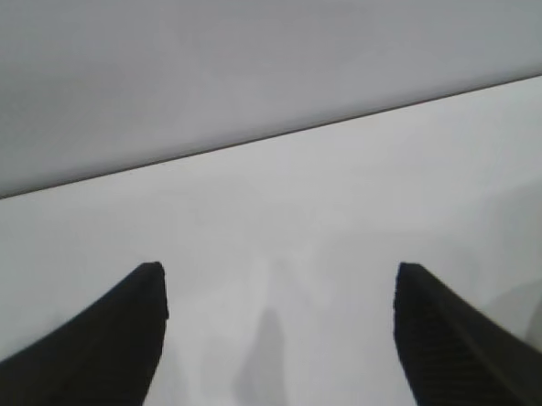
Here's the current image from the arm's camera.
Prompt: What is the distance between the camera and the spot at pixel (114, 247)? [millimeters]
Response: Roughly 267 millimeters from the viewpoint.

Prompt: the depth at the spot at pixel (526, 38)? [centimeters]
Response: About 32 centimeters from the camera.

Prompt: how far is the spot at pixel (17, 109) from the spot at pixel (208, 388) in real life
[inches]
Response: Approximately 7 inches.

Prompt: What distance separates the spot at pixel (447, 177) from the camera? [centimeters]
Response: Roughly 31 centimeters.

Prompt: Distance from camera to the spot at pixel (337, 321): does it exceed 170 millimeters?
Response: Yes

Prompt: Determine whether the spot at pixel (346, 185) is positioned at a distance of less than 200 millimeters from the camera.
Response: No

